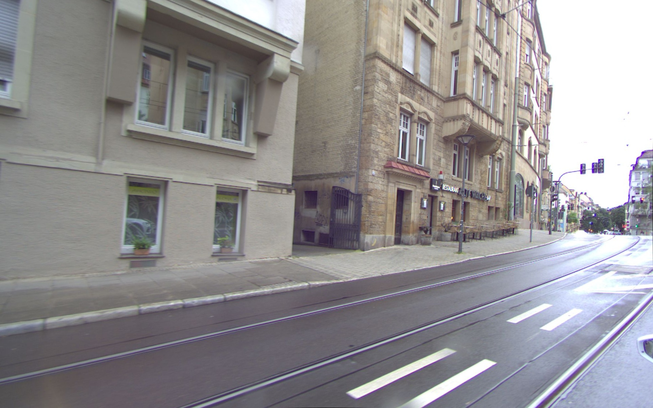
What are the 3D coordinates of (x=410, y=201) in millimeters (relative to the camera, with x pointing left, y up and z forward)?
(-3528, 222, 14469)

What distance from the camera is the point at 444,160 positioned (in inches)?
658

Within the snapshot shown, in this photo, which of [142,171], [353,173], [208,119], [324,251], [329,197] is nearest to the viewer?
[142,171]

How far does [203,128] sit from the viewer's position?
8779 mm

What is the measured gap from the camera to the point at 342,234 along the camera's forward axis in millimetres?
12926

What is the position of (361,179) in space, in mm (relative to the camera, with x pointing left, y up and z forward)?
(-1203, 977, 12440)

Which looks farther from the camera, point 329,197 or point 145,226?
point 329,197

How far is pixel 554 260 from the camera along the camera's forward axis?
405 inches

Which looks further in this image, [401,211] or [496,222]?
[496,222]

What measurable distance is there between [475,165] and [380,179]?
959cm

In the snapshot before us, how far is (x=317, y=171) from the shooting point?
47.2 ft

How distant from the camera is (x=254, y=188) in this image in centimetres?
926

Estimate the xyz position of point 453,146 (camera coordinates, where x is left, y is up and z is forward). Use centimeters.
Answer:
(-676, 312, 1815)

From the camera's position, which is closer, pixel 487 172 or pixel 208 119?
pixel 208 119

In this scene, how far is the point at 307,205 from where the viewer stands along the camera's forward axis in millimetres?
14642

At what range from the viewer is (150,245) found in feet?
26.3

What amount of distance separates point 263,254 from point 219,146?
3066 mm

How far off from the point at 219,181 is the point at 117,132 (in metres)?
2.42

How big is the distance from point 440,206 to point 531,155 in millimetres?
23316

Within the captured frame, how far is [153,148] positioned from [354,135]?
23.9 ft

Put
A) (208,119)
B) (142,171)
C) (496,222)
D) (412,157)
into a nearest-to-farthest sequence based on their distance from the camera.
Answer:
(142,171) → (208,119) → (412,157) → (496,222)

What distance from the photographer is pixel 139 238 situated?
24.8ft

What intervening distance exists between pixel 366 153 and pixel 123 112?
7.71 m
